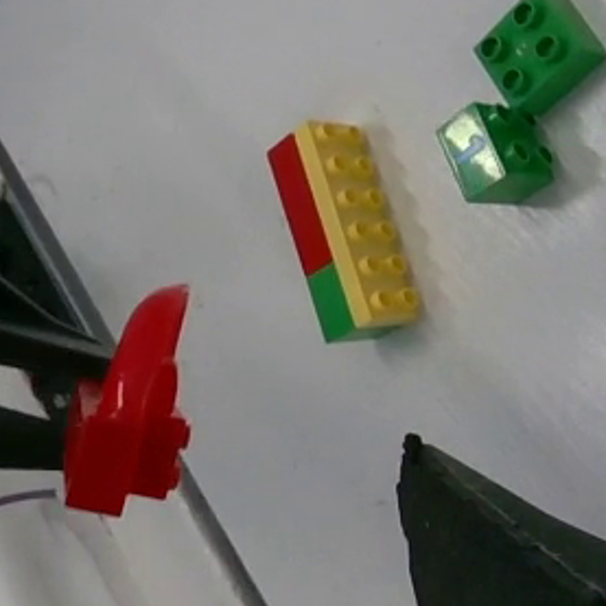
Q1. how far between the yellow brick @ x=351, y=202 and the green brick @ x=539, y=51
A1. 9.7 centimetres

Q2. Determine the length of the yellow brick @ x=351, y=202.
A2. 9.5 centimetres

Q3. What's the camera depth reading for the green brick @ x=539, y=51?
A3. 29.9 centimetres

